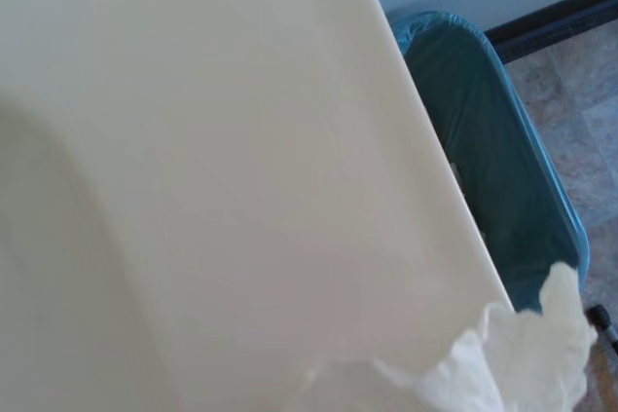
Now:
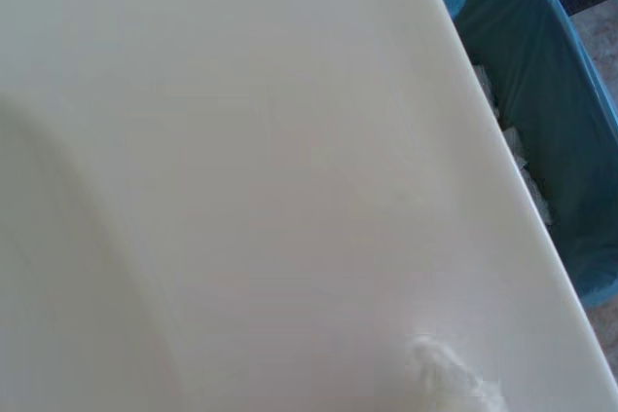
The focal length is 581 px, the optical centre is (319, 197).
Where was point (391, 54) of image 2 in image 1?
[347, 81]
